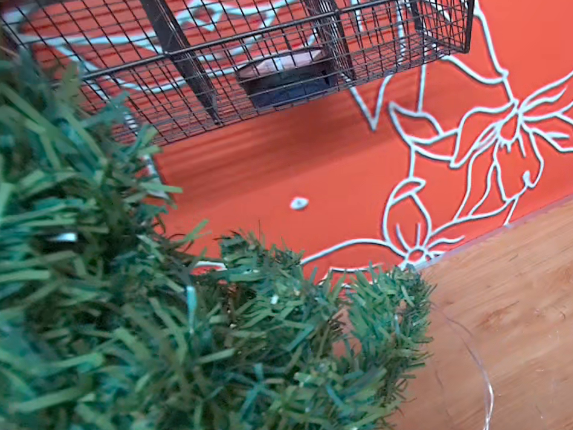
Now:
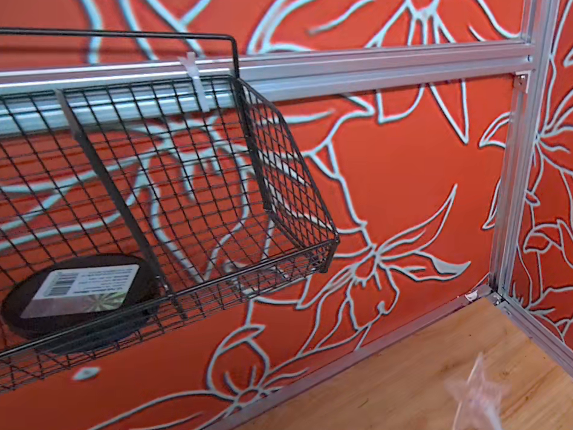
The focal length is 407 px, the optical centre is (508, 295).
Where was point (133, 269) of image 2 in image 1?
[317, 52]
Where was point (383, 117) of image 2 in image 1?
out of view
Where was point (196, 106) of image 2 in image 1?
out of view
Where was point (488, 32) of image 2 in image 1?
out of view
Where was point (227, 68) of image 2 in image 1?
out of view
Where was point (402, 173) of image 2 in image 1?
[540, 12]
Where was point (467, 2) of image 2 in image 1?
out of view
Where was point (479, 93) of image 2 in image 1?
out of view
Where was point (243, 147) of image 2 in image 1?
out of view
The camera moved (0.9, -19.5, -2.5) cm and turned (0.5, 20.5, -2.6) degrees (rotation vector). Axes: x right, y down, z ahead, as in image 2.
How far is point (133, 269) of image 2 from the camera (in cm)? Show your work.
Same point in image 1: (317, 52)
Lens distortion: small, but non-square pixels can throw off triangulation
Estimated depth ~ 31.3 cm
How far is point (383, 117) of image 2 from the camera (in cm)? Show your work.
Same point in image 1: out of view, so can't triangulate
Estimated depth ~ 49.1 cm
